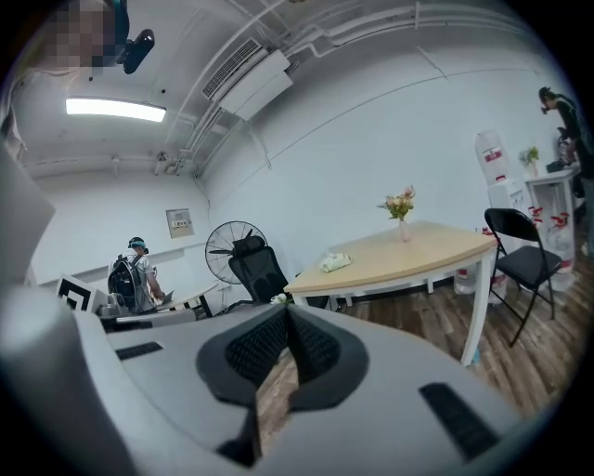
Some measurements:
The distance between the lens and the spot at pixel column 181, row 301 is 125.7 cm.
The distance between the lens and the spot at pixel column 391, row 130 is 103.5 cm.
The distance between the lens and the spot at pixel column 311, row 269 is 94.0 cm.
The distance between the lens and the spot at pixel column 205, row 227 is 260.1 cm.
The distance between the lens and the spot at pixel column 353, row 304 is 149.4 cm.
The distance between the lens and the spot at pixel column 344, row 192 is 140.7 cm.
